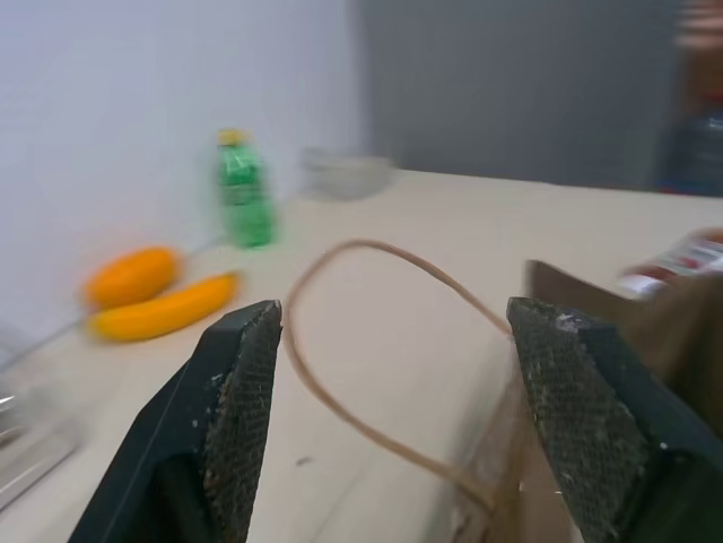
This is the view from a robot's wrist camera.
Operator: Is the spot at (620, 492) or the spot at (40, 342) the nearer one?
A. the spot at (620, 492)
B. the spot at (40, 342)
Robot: A
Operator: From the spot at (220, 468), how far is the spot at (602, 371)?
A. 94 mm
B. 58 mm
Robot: B
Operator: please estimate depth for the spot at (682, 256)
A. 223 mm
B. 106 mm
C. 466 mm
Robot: C
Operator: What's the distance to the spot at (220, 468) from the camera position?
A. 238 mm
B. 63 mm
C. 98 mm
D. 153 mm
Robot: B
